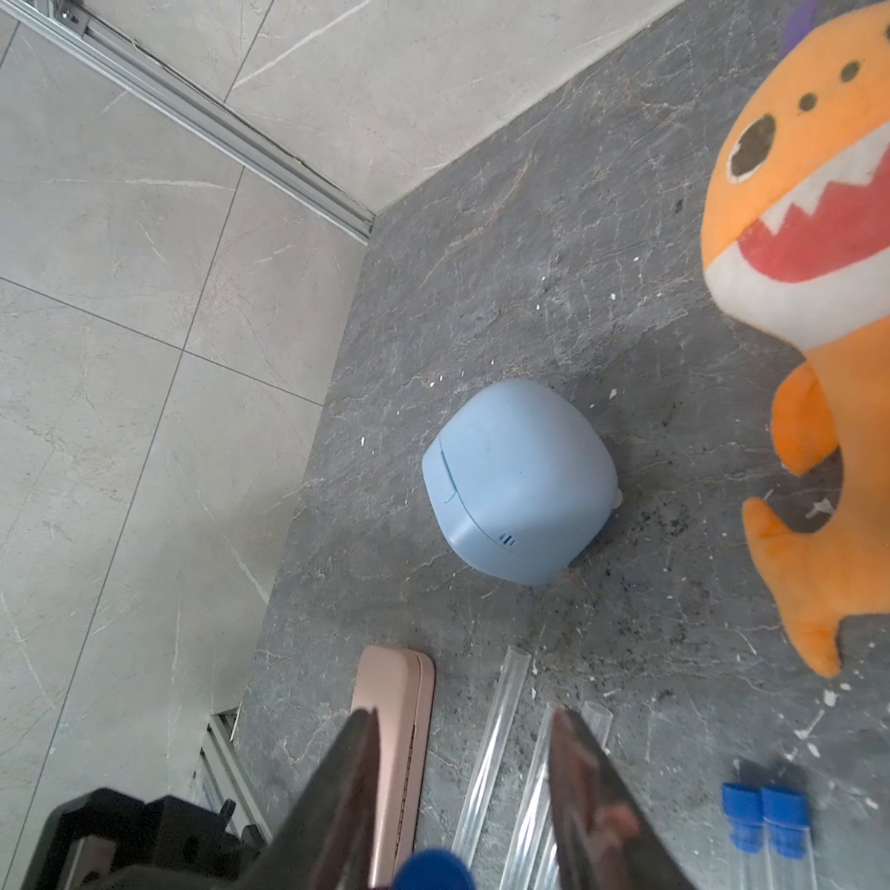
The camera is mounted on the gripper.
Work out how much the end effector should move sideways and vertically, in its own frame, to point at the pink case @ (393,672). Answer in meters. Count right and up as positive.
[-0.059, -0.222]
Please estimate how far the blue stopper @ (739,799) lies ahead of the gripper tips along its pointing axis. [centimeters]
6.2
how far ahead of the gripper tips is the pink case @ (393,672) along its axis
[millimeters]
202
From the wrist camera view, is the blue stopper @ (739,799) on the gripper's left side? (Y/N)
N
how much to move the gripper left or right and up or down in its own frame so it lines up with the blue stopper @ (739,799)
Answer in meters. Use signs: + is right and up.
[0.112, -0.127]
